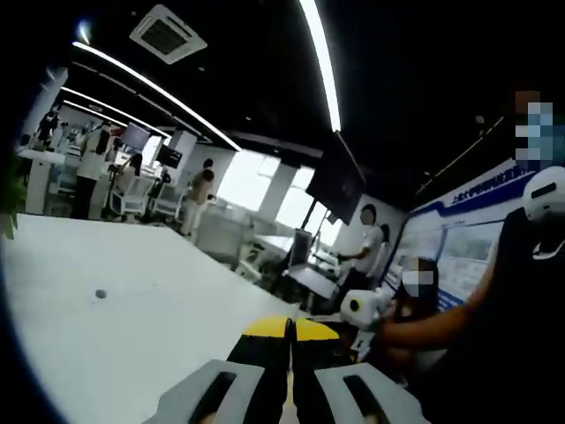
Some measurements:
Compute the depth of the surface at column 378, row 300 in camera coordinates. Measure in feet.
0.9 feet.
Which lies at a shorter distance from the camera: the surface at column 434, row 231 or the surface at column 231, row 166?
The surface at column 434, row 231.
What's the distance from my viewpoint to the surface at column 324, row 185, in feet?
2.9 feet.
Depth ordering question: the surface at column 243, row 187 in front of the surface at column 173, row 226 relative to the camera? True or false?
False.
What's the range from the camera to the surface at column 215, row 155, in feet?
18.4 feet.
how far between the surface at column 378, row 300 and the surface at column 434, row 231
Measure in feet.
9.2 feet.
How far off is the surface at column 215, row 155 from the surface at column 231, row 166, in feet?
2.7 feet.
